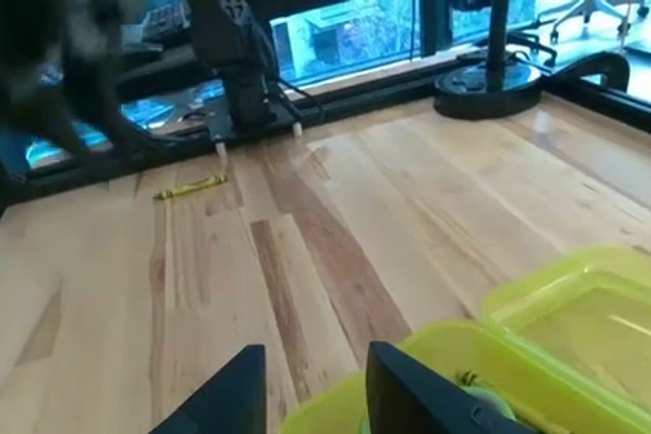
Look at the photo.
[INFO] gripper-frame up/down to the box at pixel column 504, row 383 (cm): down: 9.7
[INFO] camera range to the box at pixel column 504, row 383 (cm): 27.7
[INFO] the box at pixel column 504, row 383 left/right from fingers (cm): right: 12.2
